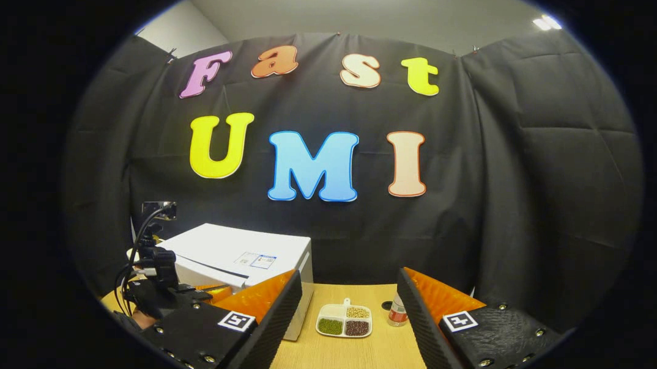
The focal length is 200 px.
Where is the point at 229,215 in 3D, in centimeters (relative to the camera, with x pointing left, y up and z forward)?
(41.3, -13.8, 72.4)

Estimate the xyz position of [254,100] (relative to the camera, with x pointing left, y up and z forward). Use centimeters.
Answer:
(32.4, 40.6, 72.5)

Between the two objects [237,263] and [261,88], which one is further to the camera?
[261,88]

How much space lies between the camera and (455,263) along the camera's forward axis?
0.645 meters

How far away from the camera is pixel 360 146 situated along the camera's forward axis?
717mm

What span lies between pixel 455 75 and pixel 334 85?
2.071ft

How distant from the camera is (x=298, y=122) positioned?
0.725m

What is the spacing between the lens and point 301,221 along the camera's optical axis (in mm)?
719

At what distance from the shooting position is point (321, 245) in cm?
71.3

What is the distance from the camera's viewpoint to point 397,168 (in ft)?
2.303

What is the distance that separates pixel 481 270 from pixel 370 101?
0.876m

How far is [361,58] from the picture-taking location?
729 mm

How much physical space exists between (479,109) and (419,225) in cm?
62.7

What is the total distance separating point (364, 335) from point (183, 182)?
0.951 metres

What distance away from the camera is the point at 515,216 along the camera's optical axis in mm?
412

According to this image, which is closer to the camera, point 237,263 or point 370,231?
point 237,263

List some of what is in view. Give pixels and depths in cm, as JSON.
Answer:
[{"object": "dish", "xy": [344, 322], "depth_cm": 40.8}, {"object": "oven", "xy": [240, 257], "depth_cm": 39.1}]
